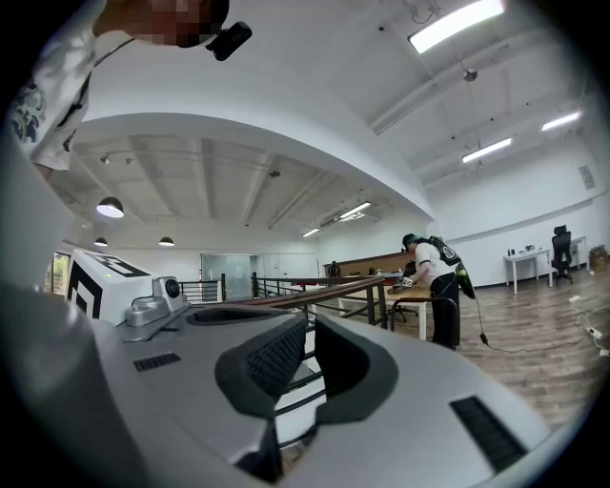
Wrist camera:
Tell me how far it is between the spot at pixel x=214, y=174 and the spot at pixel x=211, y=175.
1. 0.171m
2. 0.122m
2
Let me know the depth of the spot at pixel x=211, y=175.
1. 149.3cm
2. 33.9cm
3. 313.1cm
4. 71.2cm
3
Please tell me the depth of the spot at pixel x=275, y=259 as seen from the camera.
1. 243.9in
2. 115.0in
1
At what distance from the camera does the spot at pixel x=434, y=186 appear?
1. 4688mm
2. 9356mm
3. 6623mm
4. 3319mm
4
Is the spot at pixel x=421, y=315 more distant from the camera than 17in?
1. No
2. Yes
2
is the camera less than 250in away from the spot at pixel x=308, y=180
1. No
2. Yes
2
